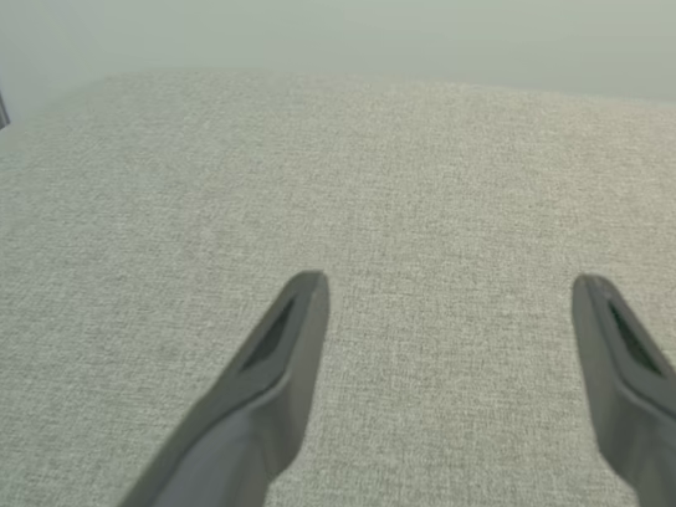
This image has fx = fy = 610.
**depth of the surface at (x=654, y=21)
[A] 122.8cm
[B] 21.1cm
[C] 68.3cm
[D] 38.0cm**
C

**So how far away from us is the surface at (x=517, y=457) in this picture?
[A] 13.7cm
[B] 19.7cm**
B

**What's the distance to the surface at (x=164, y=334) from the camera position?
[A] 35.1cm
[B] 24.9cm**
B

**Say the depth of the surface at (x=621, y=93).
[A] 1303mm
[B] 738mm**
B

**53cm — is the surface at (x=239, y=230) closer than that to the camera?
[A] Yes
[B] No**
A

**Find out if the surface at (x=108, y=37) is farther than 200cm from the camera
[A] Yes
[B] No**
B

